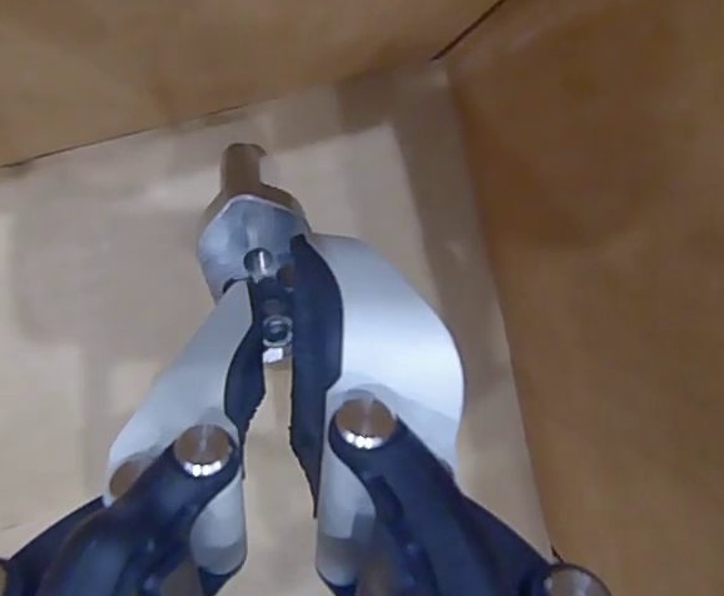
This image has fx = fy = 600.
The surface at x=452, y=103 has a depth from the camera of 0.15 m.
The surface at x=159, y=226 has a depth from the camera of 0.15 m.
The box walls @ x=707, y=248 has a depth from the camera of 0.08 m.
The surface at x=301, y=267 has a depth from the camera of 0.11 m.
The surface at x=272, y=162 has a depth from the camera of 0.15 m.
